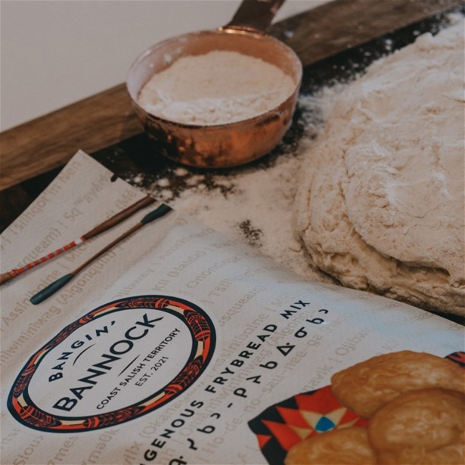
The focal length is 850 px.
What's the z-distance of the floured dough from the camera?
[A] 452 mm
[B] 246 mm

A

